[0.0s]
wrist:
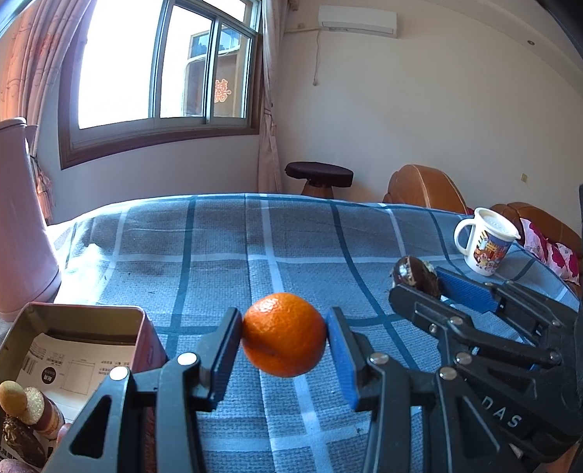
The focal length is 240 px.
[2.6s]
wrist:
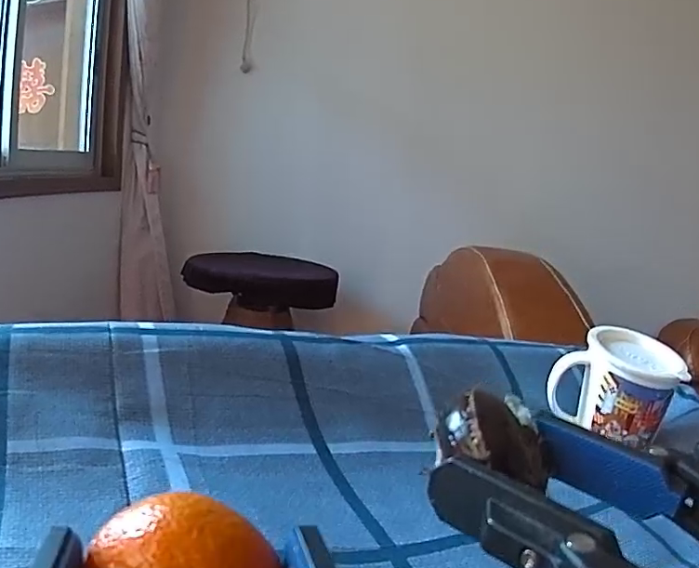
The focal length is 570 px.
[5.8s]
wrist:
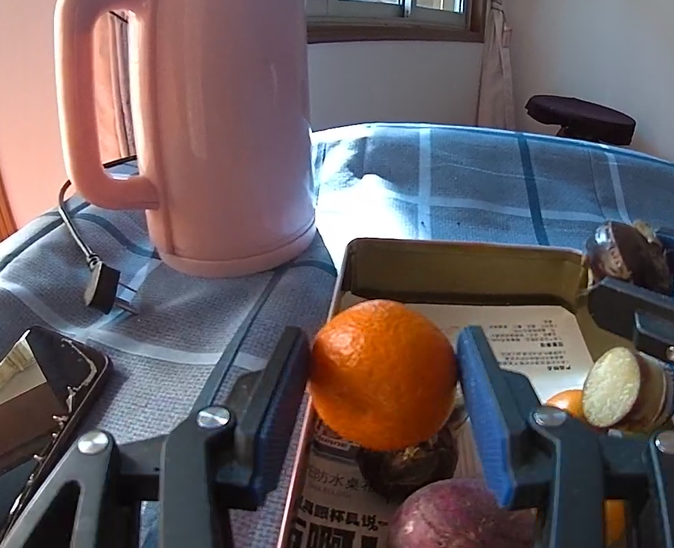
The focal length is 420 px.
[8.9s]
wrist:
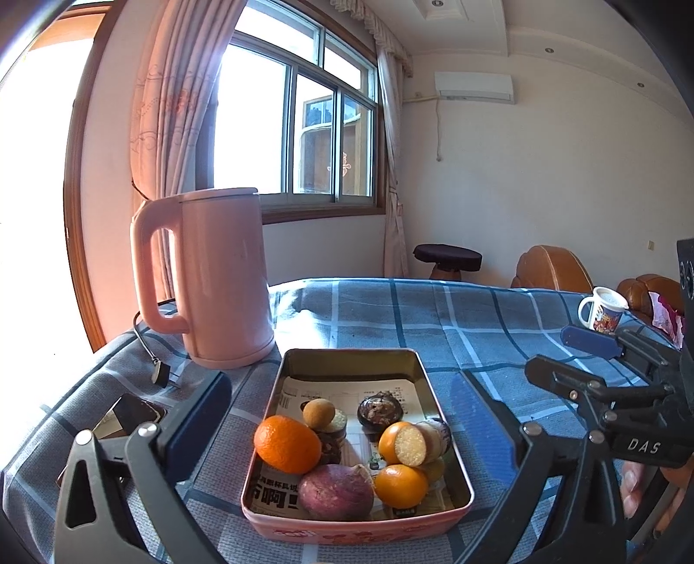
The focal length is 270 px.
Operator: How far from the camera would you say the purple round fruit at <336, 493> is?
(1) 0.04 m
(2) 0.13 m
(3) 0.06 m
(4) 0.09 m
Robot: (2) 0.13 m
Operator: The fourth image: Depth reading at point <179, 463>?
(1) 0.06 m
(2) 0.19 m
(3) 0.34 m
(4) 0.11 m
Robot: (1) 0.06 m
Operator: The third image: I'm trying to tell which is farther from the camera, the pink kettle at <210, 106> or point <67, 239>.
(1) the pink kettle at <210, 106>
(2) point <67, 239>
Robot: (2) point <67, 239>
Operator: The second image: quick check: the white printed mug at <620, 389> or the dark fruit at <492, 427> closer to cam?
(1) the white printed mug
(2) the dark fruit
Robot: (2) the dark fruit
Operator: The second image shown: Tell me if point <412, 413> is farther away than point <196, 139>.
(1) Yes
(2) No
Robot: (2) No
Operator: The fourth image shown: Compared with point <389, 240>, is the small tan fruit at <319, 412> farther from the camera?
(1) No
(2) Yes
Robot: (1) No
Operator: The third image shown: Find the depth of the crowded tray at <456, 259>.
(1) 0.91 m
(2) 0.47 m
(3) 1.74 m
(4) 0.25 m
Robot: (4) 0.25 m
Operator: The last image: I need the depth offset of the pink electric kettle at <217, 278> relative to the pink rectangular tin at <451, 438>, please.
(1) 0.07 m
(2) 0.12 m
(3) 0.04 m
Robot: (2) 0.12 m
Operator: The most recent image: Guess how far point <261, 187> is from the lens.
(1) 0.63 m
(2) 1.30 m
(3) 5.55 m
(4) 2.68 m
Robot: (2) 1.30 m
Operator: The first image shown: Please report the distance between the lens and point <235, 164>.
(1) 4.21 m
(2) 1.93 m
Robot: (2) 1.93 m
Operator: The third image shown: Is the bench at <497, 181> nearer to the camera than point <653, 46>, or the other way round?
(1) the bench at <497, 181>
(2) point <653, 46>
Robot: (1) the bench at <497, 181>
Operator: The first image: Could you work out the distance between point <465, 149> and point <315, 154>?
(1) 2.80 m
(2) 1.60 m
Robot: (2) 1.60 m
